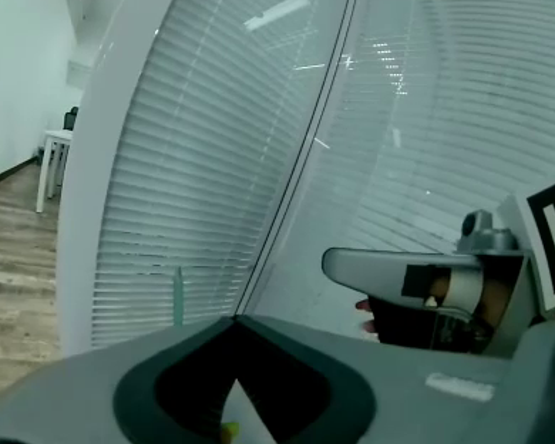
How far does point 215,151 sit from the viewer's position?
0.401 meters

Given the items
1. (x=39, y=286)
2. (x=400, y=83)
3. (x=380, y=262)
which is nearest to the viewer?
(x=380, y=262)

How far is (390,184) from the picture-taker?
1.448 ft

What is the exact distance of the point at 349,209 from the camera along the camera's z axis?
1.608ft

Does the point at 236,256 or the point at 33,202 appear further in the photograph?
the point at 33,202

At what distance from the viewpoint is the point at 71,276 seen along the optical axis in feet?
0.863

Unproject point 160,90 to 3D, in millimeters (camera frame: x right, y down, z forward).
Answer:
(-183, -219, 282)

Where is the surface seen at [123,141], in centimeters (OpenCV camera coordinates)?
(-24.0, -13.1, 27.2)

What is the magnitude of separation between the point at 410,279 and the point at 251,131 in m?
0.417

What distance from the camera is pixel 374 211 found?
458mm

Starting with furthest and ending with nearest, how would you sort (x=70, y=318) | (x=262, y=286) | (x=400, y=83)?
(x=262, y=286), (x=400, y=83), (x=70, y=318)

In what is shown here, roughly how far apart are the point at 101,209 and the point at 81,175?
0.209 ft

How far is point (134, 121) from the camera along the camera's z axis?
0.273 m

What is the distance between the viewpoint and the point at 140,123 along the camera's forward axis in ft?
0.923

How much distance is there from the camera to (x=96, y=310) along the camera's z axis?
32.4cm

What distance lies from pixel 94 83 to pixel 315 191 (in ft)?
1.623

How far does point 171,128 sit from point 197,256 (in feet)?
0.935

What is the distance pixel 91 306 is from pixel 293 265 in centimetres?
47.3

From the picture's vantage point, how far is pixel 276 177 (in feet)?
1.779

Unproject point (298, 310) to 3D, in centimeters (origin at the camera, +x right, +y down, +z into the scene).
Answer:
(5.8, 22.6, 53.9)

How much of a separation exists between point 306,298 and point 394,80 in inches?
21.85

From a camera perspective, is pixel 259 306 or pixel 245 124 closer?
pixel 245 124

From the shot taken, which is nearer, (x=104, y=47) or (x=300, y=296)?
(x=104, y=47)
